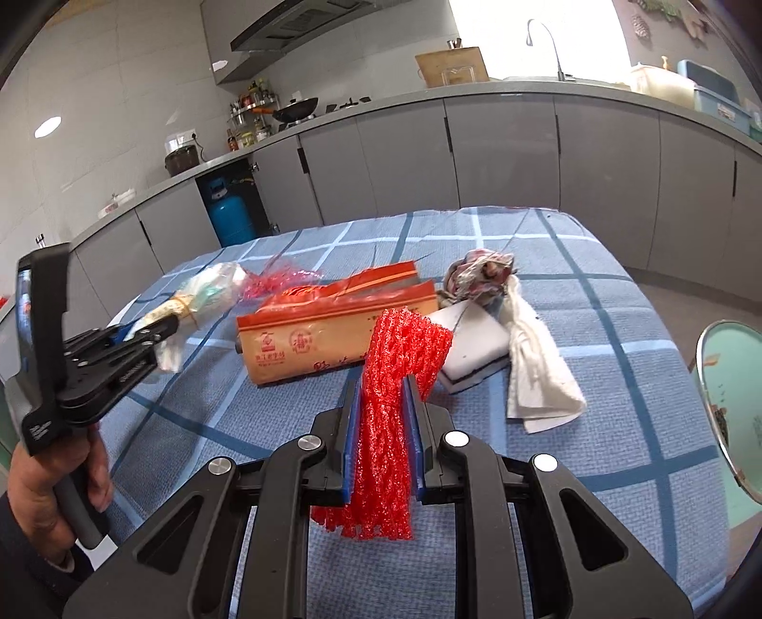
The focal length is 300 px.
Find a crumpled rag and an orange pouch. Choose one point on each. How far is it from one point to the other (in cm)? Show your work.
Crumpled rag: pixel (481, 271), depth ≈ 19.3 cm
Orange pouch: pixel (334, 333), depth ≈ 21.9 cm
Gap in the image plane ≈ 11.3 cm
Depth gap = 21.9 - 19.3 = 2.6 cm
Total distance = sqrt(gap in the image plane^2 + depth gap^2) = sqrt(11.3^2 + 2.6^2) = 11.6 cm
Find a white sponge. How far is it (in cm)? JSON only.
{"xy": [472, 343], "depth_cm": 18.2}
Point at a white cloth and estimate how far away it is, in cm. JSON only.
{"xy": [538, 381], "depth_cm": 14.0}
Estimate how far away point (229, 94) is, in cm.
168.0
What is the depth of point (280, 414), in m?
0.200
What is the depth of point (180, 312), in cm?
22.3
